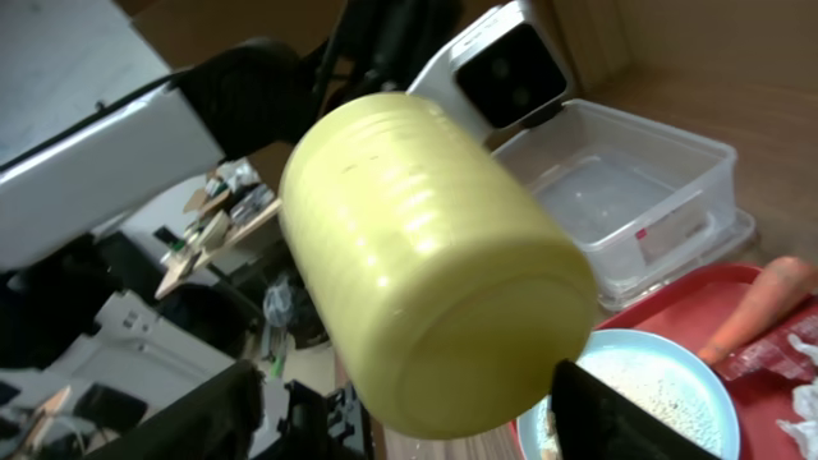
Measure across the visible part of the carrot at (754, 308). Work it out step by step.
Actual size ≈ 12.1 cm
Opposite edges: (699, 357), (807, 262)
Size in the image = √((807 − 699)² + (357 − 262)²) = 144 px
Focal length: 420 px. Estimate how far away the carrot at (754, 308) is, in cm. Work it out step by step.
Depth = focal length × actual size ÷ size in the image = 420 × 12.1 ÷ 144 = 35.3 cm
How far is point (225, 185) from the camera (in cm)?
214.3
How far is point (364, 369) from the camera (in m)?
0.085
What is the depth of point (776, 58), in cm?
56.2
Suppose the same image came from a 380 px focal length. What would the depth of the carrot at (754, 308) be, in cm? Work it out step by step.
Depth = focal length × actual size ÷ size in the image = 380 × 12.1 ÷ 144 = 31.9 cm
